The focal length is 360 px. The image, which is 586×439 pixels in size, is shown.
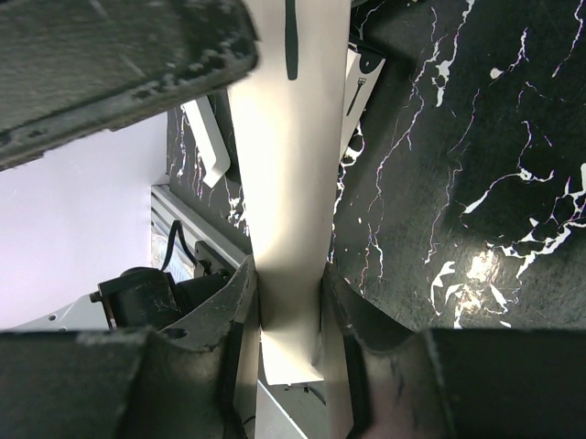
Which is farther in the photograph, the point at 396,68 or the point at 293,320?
the point at 396,68

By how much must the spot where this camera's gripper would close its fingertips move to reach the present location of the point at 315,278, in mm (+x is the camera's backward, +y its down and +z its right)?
(25, 0, 8)

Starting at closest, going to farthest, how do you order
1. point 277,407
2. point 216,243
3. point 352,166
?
point 352,166
point 277,407
point 216,243

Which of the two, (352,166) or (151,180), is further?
(151,180)

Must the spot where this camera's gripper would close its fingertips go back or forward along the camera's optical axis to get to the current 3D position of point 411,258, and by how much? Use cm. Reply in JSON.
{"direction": "forward", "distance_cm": 10.1}

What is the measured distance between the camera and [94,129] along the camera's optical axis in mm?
61

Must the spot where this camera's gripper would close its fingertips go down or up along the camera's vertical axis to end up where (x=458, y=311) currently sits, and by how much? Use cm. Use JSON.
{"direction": "down", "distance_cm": 3.7}

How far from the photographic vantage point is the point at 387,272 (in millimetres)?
267

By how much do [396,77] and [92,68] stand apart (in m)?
0.22

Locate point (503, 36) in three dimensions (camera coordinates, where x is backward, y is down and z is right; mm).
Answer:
(-188, -99, 109)

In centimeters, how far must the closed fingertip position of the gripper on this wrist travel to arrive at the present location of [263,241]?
3.8

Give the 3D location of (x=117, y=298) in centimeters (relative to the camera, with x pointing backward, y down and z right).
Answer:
(-34.9, 7.4, -17.5)

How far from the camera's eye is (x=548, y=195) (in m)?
0.18

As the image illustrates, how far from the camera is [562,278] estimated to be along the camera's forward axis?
7.15 inches

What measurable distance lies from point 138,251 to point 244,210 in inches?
14.60

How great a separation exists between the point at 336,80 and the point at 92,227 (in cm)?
64.0

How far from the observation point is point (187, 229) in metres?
0.54

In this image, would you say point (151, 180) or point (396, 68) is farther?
point (151, 180)

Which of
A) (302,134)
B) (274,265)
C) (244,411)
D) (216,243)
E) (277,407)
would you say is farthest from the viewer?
(216,243)

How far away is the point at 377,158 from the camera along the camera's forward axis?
261 millimetres

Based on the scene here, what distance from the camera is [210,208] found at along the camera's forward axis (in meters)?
0.48

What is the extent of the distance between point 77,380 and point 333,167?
8.7 centimetres

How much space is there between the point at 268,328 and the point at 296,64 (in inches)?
3.58

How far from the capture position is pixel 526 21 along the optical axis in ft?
0.59

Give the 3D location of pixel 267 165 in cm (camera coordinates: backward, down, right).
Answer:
(-9.9, -1.6, -0.8)

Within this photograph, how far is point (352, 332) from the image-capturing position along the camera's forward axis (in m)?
0.08

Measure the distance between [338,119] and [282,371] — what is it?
10.2 centimetres
